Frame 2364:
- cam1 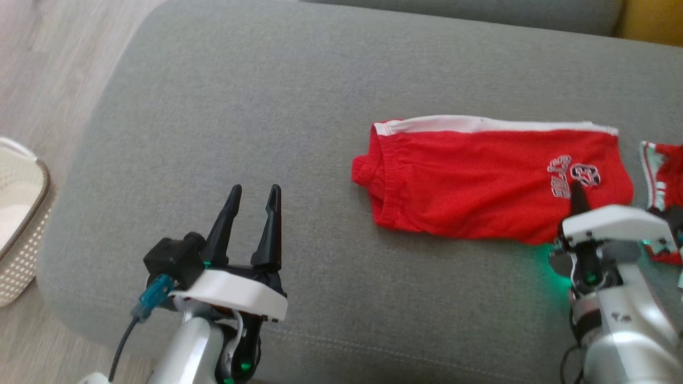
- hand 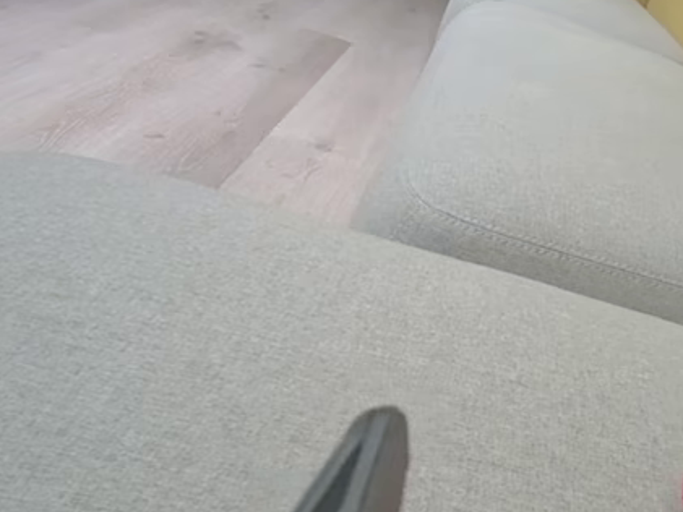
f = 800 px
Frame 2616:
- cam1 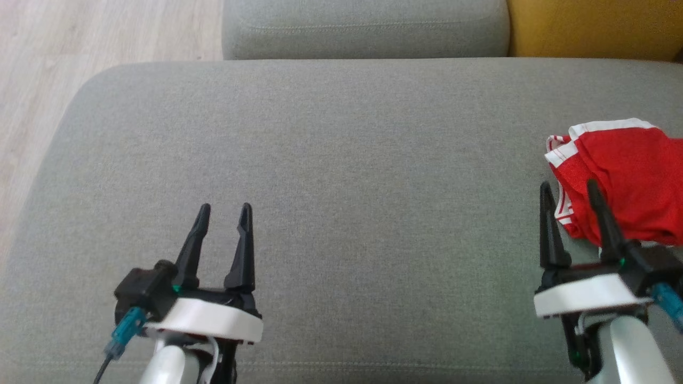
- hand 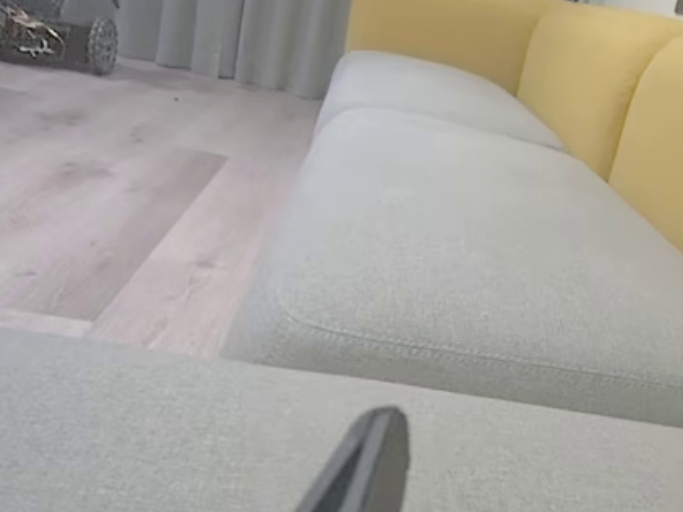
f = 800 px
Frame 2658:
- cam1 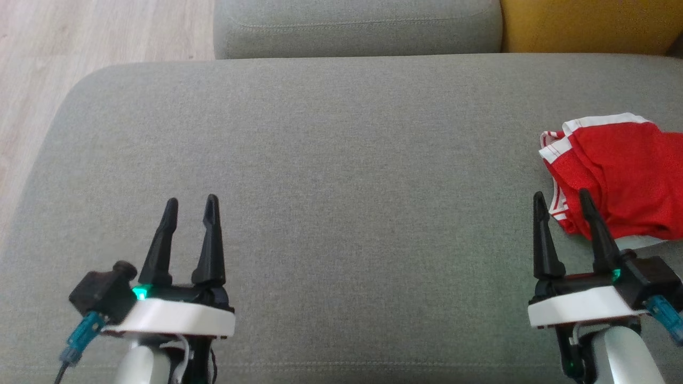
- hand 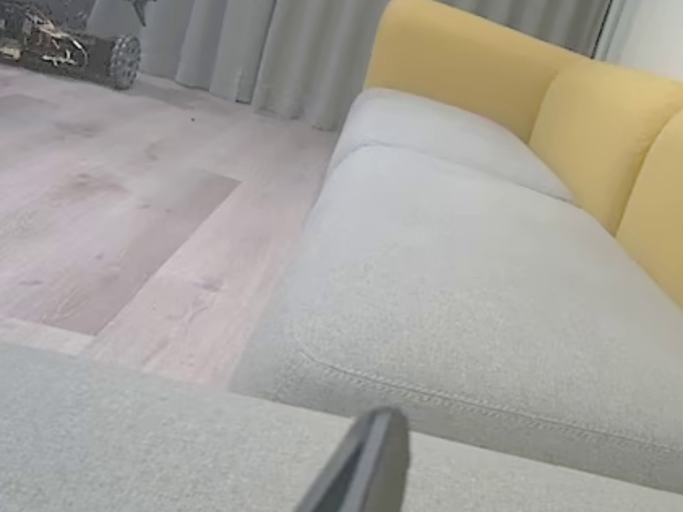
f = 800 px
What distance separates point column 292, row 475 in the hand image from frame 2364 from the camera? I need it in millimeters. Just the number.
279

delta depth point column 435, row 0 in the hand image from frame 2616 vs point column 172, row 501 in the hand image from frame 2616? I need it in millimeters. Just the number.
2539

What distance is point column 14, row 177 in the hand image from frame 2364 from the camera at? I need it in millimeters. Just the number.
476

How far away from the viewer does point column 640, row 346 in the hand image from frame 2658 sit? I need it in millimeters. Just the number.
802

